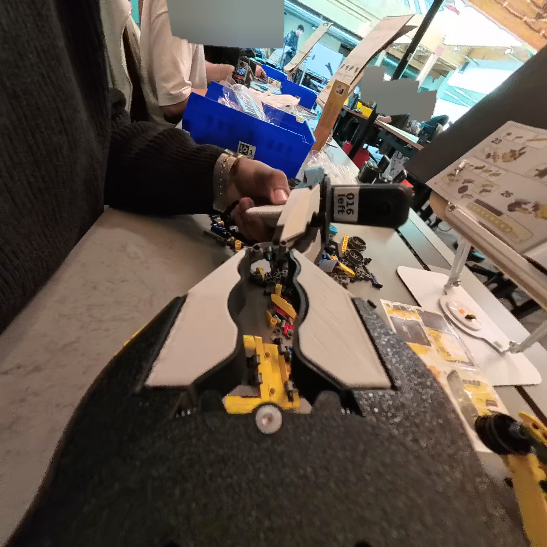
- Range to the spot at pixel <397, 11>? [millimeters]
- It's about 4494 mm away.
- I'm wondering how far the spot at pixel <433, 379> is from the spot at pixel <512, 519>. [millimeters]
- Somewhere around 285 mm.
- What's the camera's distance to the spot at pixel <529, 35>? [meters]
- Around 4.385 m.
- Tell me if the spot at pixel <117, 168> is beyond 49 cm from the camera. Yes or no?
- no
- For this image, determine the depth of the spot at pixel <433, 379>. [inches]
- Close to 2.6 in.
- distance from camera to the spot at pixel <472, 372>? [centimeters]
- Roughly 31.1 cm from the viewpoint.
